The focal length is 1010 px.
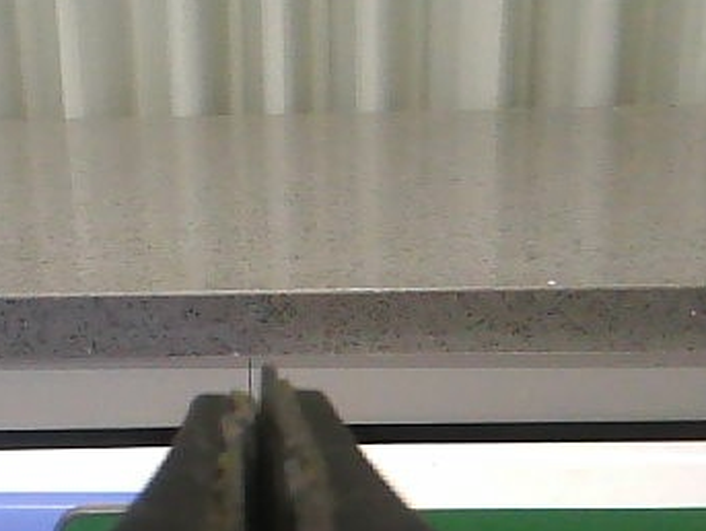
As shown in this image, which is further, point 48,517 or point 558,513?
point 48,517

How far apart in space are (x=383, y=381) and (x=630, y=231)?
0.658ft

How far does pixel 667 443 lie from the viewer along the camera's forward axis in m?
0.612

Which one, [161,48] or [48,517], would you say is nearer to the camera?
[48,517]

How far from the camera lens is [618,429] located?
62.0 centimetres

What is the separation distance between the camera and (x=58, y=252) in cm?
64.2

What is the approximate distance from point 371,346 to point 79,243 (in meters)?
0.216

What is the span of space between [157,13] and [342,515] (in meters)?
1.038

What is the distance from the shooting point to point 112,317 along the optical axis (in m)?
0.571

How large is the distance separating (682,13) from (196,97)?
0.512 m

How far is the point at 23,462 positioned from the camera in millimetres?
579

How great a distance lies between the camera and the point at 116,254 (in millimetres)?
637

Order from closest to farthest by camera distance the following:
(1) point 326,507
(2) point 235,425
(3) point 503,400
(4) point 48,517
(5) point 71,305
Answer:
1. (1) point 326,507
2. (2) point 235,425
3. (4) point 48,517
4. (5) point 71,305
5. (3) point 503,400

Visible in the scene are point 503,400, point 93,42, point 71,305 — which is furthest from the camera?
point 93,42

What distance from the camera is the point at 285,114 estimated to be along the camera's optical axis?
1090 millimetres

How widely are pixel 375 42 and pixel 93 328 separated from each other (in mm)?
583

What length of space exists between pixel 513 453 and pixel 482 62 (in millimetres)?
571

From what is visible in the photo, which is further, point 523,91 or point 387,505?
point 523,91

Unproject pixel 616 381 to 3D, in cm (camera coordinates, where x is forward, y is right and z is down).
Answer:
(60.6, 15.1, 6.7)

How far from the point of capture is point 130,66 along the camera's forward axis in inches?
42.74

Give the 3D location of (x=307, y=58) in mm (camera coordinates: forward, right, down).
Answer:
(1080, -48, -223)

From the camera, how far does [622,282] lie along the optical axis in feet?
1.916

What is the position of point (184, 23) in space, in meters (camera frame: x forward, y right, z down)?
(1.046, -0.178, -0.256)
